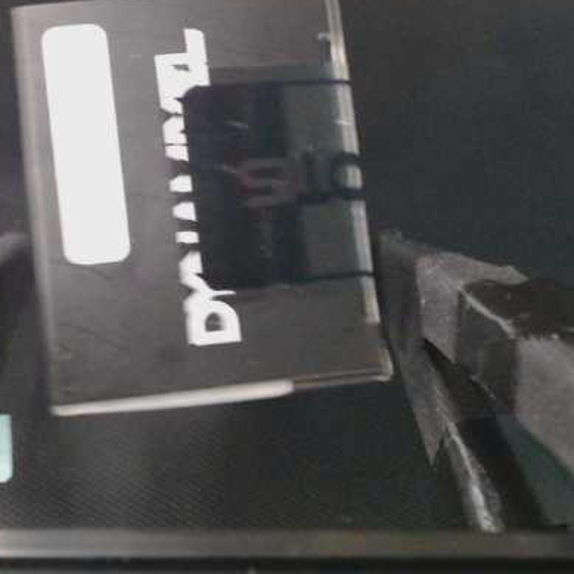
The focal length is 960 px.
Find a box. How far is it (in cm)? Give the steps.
Location: (192, 160)
Opposite edges: (31, 214), (363, 179)
Apparent size = sqrt((363 - 31)^2 + (214 - 179)^2) = 334 px
True size: about 4.9 cm
Distance from the camera = focal length * true size / apparent size = 960 * 4.9 / 334 = 14.1 cm
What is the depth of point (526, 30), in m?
0.212
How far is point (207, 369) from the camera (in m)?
0.134
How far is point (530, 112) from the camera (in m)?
0.208
